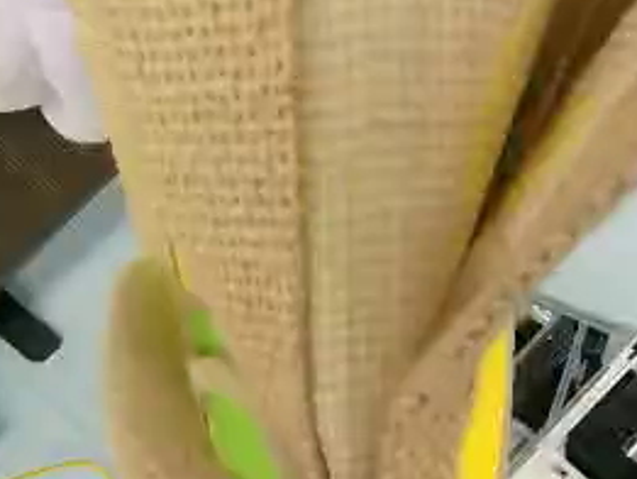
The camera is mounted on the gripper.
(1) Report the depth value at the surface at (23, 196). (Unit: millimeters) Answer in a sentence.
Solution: Along the camera's viewing axis, the surface at (23, 196) is 594 mm out.
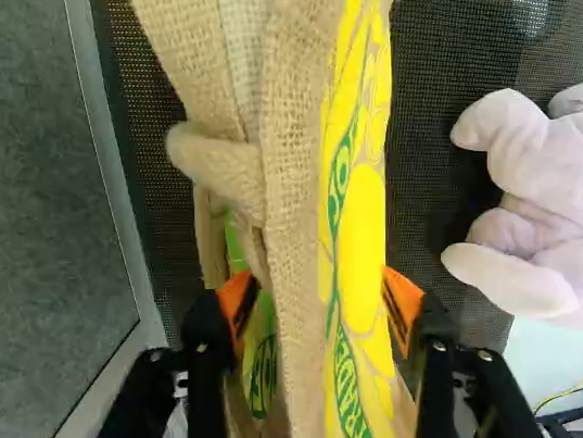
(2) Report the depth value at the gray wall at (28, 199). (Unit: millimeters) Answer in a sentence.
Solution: Along the camera's viewing axis, the gray wall at (28, 199) is 232 mm out.
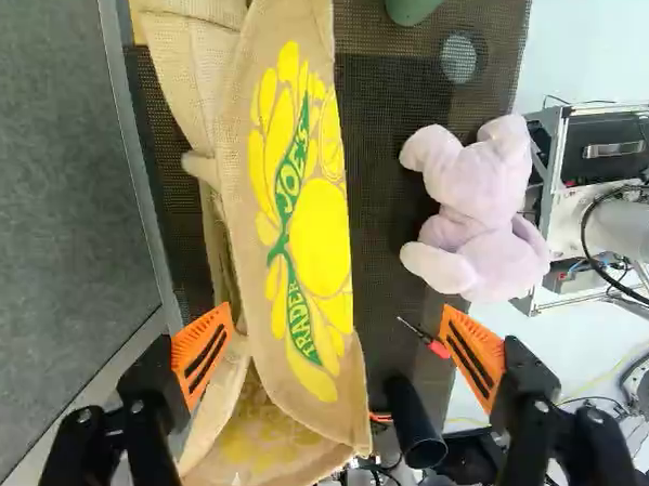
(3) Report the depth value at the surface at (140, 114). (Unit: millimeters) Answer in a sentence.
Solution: Along the camera's viewing axis, the surface at (140, 114) is 413 mm out.
